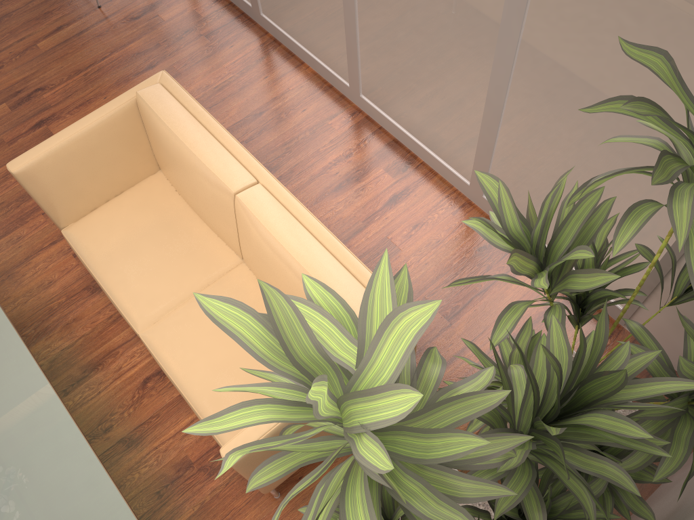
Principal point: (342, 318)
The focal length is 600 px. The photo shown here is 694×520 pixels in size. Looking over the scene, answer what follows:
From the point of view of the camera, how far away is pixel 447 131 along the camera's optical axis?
10.3 feet

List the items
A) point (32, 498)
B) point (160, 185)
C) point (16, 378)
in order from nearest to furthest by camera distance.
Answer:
point (32, 498)
point (16, 378)
point (160, 185)

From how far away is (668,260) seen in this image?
244 centimetres

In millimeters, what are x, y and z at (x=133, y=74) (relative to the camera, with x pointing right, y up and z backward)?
(-1404, 1637, -4012)

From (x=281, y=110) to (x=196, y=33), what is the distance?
0.98 m

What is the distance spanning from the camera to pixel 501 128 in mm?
2765

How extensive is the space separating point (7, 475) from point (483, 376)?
77.0 inches

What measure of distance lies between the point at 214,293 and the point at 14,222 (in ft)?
5.31

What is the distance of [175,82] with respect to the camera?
282cm

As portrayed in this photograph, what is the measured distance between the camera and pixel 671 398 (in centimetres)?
172

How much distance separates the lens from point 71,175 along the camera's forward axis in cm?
283

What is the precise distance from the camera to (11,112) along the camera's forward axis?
393 centimetres

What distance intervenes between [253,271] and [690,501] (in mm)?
1933

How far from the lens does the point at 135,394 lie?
3.01 metres

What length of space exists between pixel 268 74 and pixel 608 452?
10.3 feet

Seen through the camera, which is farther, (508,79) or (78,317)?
(78,317)

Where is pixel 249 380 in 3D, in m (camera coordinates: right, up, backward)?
(-0.40, -0.26, -2.54)

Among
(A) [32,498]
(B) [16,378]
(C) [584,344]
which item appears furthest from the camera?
(B) [16,378]

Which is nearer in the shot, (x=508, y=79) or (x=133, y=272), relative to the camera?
(x=508, y=79)

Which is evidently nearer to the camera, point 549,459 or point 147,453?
point 549,459

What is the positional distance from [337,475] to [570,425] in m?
0.71

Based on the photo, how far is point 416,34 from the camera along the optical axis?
2.83m

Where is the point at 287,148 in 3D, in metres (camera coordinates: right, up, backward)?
(-0.34, 1.03, -3.64)
